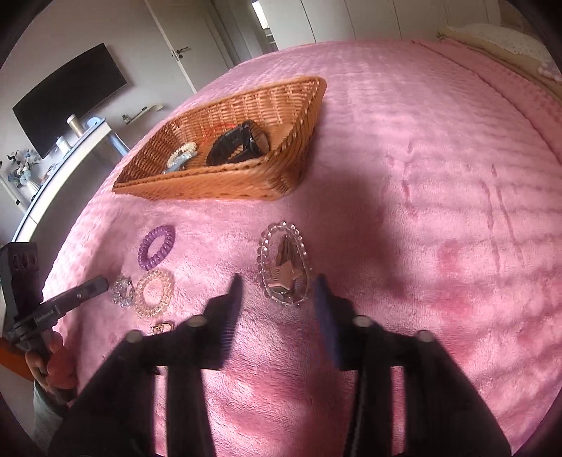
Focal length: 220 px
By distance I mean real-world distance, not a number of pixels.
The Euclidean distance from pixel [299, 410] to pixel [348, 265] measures 9.8 cm.
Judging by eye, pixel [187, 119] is 32.2 cm from the camera.
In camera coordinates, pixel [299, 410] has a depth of 9.1 cm.
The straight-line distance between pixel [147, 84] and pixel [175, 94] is 33.6 cm.
